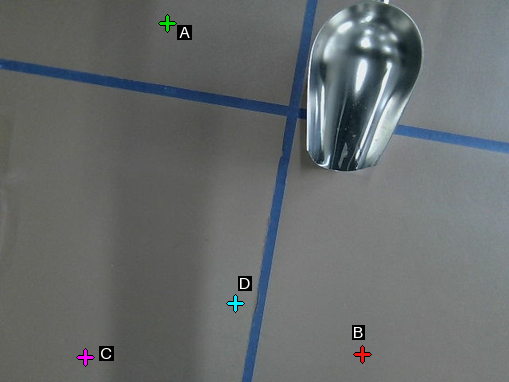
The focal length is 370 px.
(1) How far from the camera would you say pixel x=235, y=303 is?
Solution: 367 mm
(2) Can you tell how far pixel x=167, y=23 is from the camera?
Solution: 353 mm
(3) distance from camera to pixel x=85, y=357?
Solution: 368 mm
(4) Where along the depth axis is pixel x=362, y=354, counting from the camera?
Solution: 370 mm
